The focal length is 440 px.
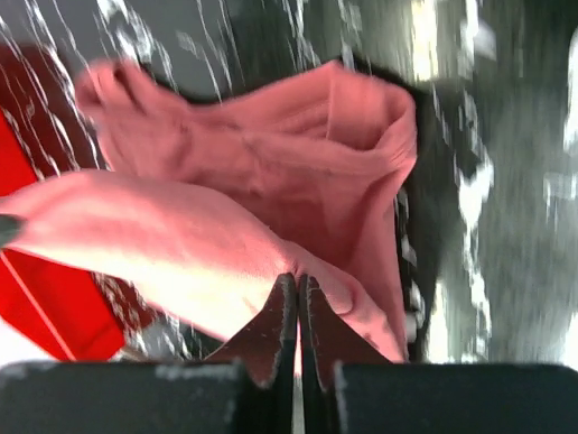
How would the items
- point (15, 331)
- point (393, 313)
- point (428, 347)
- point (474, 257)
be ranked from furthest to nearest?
1. point (15, 331)
2. point (428, 347)
3. point (393, 313)
4. point (474, 257)

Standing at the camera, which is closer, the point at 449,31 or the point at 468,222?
the point at 449,31

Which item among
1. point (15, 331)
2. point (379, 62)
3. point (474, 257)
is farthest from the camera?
point (15, 331)

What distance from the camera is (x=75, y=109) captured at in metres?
0.376

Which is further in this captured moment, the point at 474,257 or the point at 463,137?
the point at 474,257

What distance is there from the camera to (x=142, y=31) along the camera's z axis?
27.3 centimetres

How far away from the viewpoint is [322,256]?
246mm

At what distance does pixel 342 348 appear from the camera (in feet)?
0.275

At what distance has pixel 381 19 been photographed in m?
0.182

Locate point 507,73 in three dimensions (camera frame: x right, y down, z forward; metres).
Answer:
(0.083, -0.054, 0.164)

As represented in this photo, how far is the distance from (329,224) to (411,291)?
0.066m

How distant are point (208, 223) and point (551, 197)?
0.153 m

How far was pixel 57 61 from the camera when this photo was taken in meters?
0.351

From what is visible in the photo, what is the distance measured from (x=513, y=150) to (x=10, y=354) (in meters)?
0.905

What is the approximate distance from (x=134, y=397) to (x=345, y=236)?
20.7 cm

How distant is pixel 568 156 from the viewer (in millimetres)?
166

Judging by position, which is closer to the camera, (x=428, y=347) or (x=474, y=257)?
(x=474, y=257)

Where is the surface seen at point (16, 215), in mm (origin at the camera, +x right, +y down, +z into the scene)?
(-155, -1, 253)

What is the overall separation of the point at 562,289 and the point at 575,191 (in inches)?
2.08

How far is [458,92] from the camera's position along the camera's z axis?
179mm

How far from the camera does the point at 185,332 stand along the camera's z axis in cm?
51.2

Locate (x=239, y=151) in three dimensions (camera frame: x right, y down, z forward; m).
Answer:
(-0.029, -0.038, 0.260)

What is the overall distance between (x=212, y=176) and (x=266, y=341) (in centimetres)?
19.9
